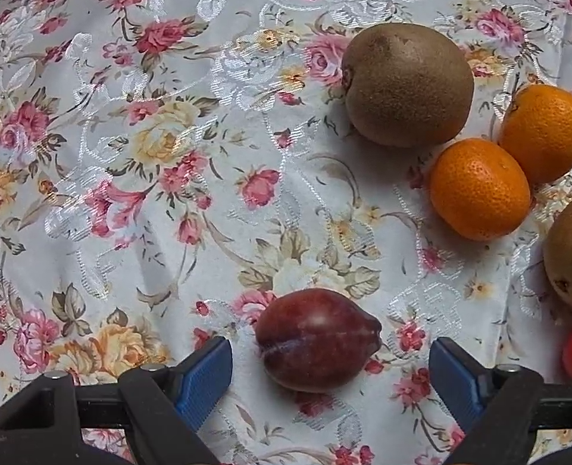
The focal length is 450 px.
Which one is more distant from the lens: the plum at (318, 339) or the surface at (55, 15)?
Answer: the surface at (55, 15)
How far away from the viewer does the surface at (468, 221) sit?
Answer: 15.0 centimeters
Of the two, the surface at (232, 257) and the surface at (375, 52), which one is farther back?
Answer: the surface at (232, 257)
